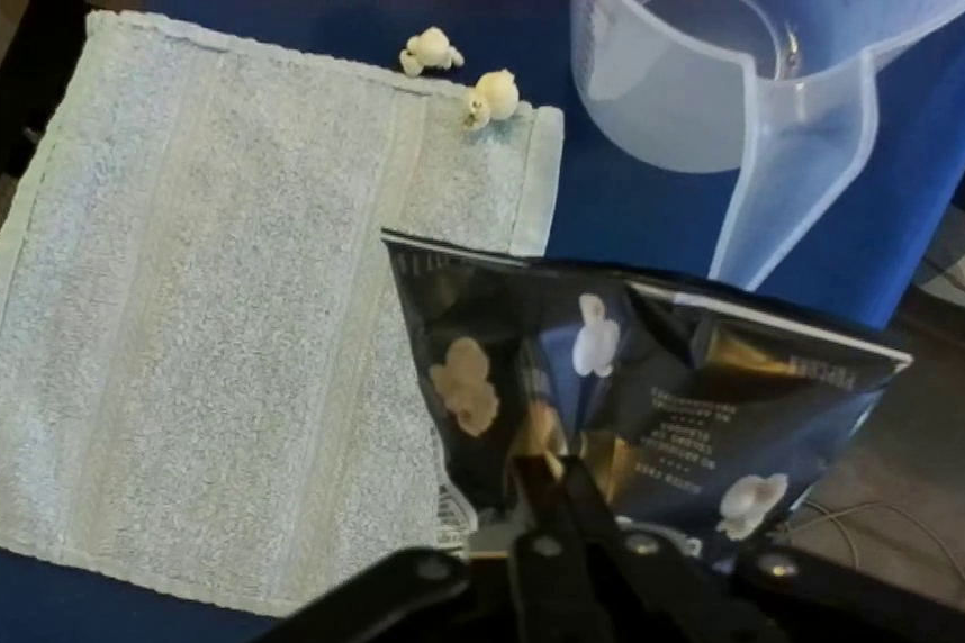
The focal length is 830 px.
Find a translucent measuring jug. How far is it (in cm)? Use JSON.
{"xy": [724, 82], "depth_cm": 24.5}
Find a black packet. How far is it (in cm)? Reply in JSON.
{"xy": [649, 372], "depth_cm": 15.9}
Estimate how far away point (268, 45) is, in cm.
35.4
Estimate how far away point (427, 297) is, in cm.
17.2
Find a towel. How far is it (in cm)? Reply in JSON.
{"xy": [195, 456], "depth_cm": 34.2}
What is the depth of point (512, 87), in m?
0.335
